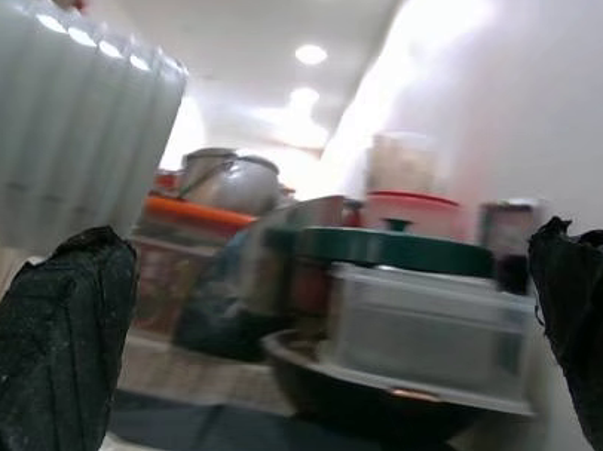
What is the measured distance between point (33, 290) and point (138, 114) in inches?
1.58

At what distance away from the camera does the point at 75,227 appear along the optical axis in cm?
10.6

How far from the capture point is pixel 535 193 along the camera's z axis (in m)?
0.951

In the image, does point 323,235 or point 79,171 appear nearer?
point 79,171

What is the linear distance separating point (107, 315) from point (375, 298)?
2.494 feet

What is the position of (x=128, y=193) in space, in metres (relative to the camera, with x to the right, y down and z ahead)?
(-0.031, -0.006, 0.107)

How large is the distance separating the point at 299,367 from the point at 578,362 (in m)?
0.800

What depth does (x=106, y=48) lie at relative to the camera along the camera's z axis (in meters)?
0.102

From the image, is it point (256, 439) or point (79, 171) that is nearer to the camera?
point (79, 171)

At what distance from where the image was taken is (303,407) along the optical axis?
88.5cm

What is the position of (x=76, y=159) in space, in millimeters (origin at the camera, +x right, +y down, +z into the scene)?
(-38, -11, 101)

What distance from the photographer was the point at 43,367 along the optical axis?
67 mm

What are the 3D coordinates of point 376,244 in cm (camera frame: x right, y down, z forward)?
(10.9, 2.7, 89.0)

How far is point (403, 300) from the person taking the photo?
32.59 inches

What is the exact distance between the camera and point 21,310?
0.072 meters

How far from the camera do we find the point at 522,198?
3.235 feet

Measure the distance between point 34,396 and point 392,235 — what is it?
32.78 inches

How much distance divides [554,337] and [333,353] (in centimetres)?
77.0

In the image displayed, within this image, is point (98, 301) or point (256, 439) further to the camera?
point (256, 439)

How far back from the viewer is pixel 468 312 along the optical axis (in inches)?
32.43

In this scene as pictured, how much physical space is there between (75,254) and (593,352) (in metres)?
0.075
